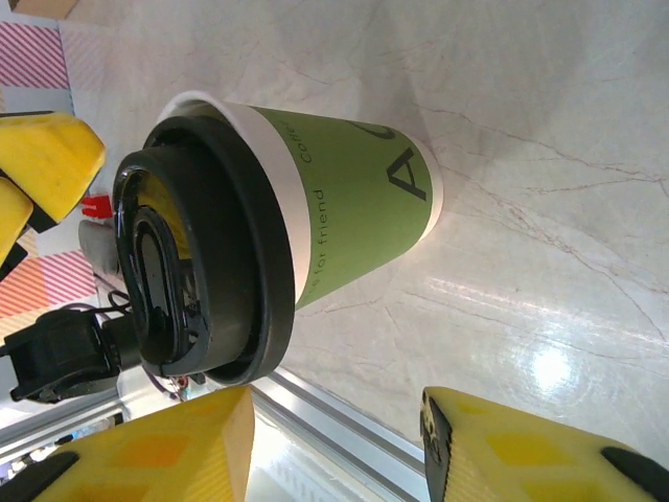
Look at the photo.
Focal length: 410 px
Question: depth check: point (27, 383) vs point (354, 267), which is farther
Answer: point (27, 383)

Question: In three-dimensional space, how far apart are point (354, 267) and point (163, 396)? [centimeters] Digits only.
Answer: 51

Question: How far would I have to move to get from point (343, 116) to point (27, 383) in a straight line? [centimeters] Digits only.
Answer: 39

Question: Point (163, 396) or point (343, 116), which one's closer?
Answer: point (343, 116)

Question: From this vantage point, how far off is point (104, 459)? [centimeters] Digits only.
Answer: 6

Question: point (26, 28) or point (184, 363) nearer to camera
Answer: point (184, 363)

